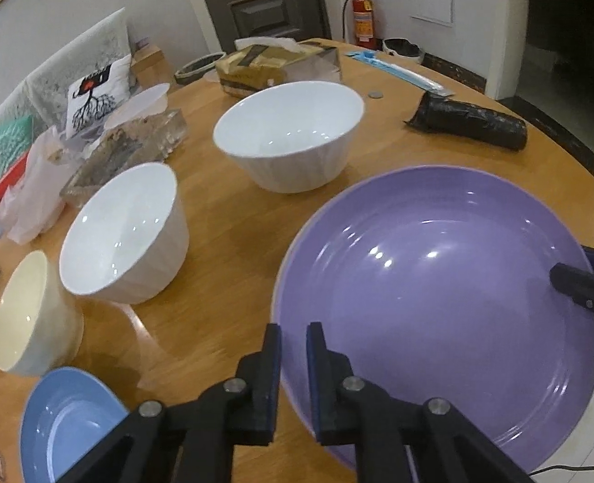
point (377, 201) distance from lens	18 cm
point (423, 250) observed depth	17 cm
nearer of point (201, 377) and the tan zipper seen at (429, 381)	No tan zipper in view
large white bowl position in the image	(290, 133)
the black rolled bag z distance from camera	22 cm
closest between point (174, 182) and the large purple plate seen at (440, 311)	The large purple plate seen at (440, 311)
